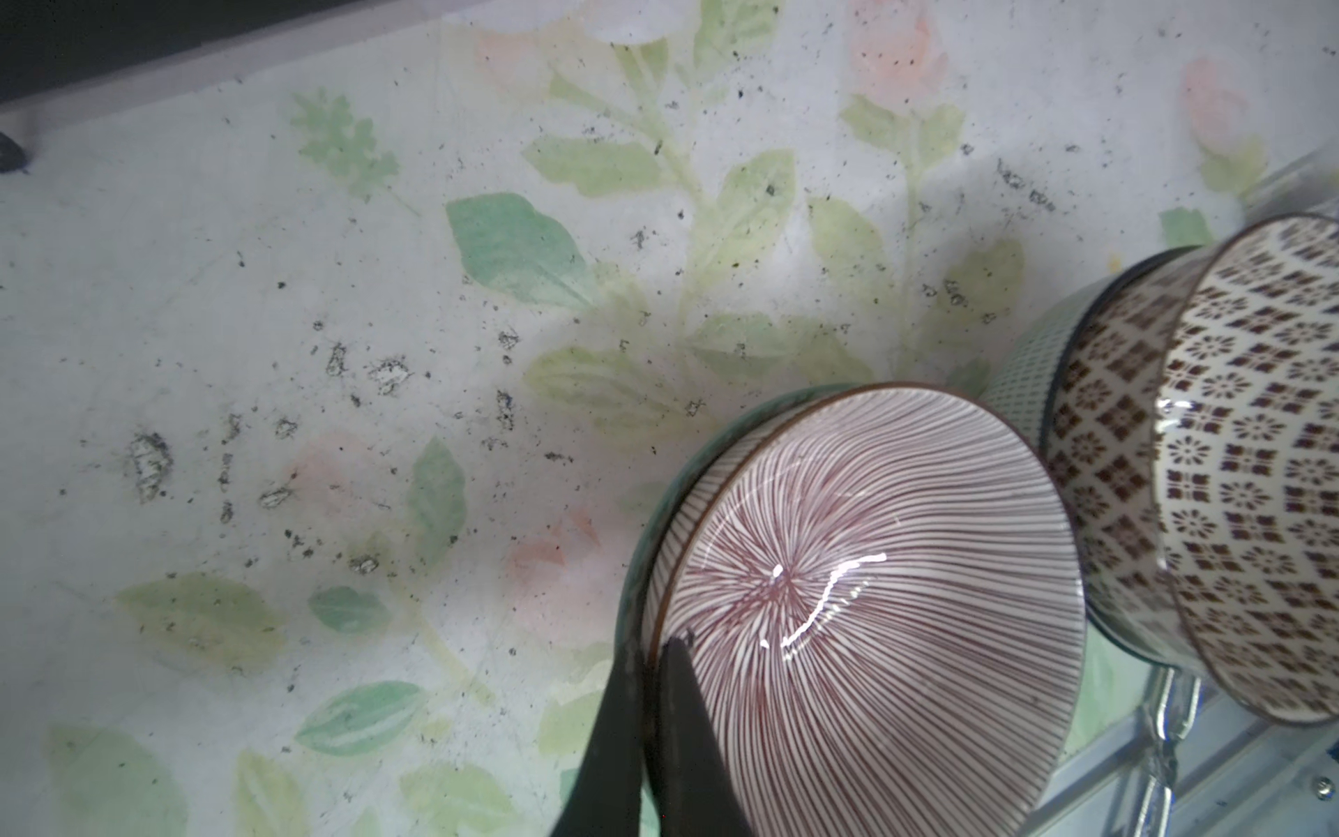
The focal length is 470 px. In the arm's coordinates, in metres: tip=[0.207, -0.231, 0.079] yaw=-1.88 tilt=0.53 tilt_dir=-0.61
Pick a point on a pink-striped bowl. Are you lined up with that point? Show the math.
Pink-striped bowl: at (867, 591)
Spot straight below the gripper: (614, 569)
Gap right in the picture ≈ 0.065 m
Gap up in the picture ≈ 0.004 m
Picture right, in the arm's axes = (cos(yaw), sin(yaw)) = (cos(-1.88), sin(-1.88)) = (-0.304, -0.953)
Picture up, in the arm's axes = (-sin(yaw), cos(yaw)) = (0.953, -0.304)
Move = gap right · picture right + gap up · picture up = 0.065 · (-0.304, -0.953) + 0.004 · (0.953, -0.304) = (-0.016, -0.063) m
New position = tip + move = (0.207, -0.231) + (-0.016, -0.063) = (0.191, -0.294) m
Distance to move = √((-0.016)² + (-0.063)²) = 0.065 m
Lined up (within 0.02 m)? 0.065 ≥ 0.02, so no
